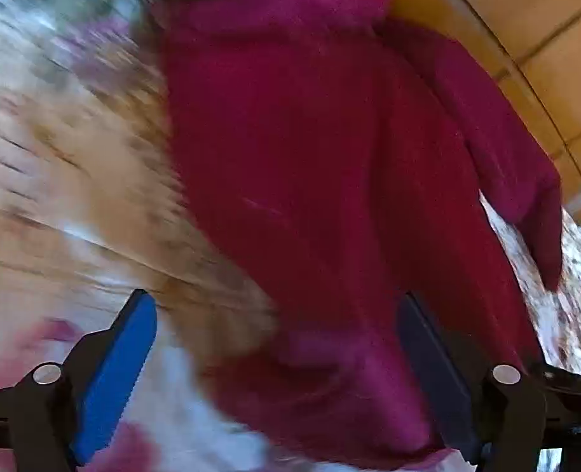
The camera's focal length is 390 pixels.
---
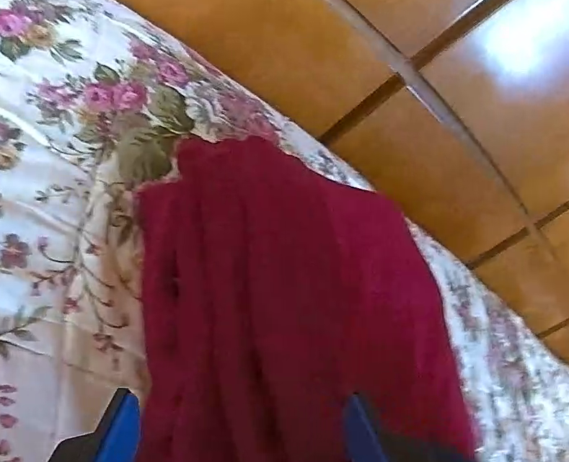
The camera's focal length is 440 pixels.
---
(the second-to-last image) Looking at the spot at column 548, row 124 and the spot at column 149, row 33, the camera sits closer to the spot at column 149, row 33.
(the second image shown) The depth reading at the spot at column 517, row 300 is 87.1 centimetres.
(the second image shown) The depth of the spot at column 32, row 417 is 14.7 centimetres.
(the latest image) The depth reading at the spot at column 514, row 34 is 48.4 centimetres.
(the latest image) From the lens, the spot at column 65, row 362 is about 17.5 centimetres away.
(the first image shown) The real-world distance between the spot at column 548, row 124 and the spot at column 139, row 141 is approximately 87.7 centimetres.
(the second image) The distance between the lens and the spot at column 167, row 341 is 20.8 centimetres.
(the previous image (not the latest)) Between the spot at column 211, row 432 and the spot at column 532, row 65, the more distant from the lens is the spot at column 532, row 65.
